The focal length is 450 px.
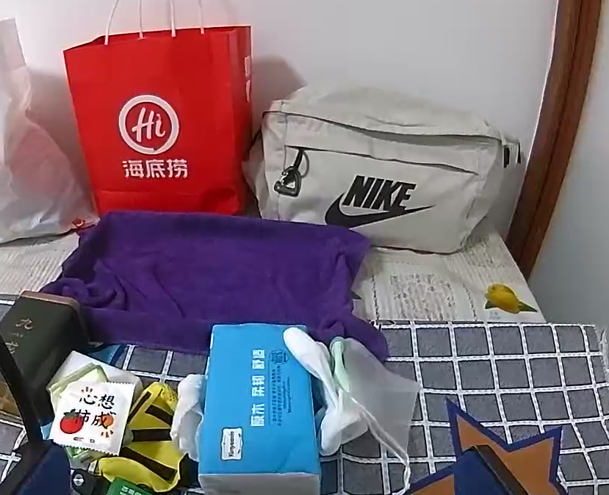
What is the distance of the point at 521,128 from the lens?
2.333ft

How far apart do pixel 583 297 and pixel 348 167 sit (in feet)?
1.426

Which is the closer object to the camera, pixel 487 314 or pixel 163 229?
pixel 487 314

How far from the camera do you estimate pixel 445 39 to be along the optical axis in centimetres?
63.5

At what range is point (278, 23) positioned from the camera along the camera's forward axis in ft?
2.043

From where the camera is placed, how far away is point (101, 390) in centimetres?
32.8

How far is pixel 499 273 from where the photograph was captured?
1.976 ft

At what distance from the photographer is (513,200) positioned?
781mm

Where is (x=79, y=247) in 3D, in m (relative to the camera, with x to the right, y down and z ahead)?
(-0.284, -0.007, 0.527)

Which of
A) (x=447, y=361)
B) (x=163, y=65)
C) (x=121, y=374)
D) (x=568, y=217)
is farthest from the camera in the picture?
(x=568, y=217)

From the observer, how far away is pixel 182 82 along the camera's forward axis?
52.6cm

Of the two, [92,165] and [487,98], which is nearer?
[92,165]

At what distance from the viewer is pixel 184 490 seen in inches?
12.31

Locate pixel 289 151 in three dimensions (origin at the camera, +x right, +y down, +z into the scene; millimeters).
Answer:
(-18, -127, 591)

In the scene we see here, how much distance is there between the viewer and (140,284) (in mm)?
514

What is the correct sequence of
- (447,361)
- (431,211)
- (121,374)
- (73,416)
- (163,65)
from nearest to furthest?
(73,416), (121,374), (447,361), (163,65), (431,211)

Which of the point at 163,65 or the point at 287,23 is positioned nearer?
the point at 163,65

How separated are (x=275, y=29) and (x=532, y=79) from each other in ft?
1.400

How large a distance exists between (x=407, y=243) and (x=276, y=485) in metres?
0.403

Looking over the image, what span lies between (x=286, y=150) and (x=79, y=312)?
1.088ft

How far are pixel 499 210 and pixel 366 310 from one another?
42.8cm

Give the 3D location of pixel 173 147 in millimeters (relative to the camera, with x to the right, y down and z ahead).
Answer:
(-170, -136, 574)

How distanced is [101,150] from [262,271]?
28.8 centimetres
